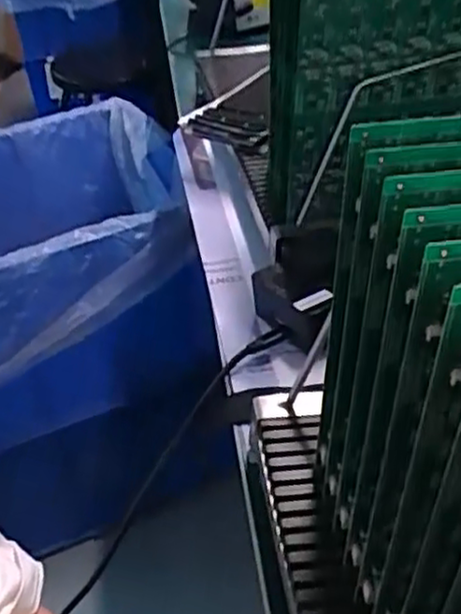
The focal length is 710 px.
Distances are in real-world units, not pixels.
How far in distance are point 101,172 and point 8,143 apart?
0.507ft

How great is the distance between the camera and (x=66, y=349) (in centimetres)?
99.5

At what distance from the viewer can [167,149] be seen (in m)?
1.11

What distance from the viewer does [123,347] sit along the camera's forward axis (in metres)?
1.03

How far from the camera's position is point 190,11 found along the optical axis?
3.638 ft

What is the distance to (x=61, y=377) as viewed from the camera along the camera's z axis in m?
1.02

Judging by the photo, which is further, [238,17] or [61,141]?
[61,141]

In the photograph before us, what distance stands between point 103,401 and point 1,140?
0.47m

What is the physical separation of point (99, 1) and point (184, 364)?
1502 millimetres

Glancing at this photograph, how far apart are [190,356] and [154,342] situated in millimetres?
56

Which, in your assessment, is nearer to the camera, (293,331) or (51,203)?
(293,331)

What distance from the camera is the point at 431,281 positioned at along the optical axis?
19.9 cm

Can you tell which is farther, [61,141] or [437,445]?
[61,141]

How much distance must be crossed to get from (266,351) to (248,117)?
25.2 cm

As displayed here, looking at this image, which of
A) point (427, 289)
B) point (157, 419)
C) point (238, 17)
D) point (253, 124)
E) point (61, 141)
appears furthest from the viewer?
point (61, 141)

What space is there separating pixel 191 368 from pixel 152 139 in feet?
1.19

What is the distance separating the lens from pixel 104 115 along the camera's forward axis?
1224 mm

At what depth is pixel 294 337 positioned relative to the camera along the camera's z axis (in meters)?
0.48

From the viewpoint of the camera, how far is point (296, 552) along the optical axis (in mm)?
314

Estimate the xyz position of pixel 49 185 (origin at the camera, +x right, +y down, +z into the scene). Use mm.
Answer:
(-306, -199, 1229)

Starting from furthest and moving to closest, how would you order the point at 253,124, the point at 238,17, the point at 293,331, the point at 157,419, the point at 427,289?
the point at 157,419, the point at 238,17, the point at 253,124, the point at 293,331, the point at 427,289

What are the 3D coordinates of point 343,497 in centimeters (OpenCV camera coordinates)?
(5.1, 8.6, 31.5)

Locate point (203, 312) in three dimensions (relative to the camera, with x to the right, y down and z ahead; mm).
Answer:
(-39, 10, 1018)
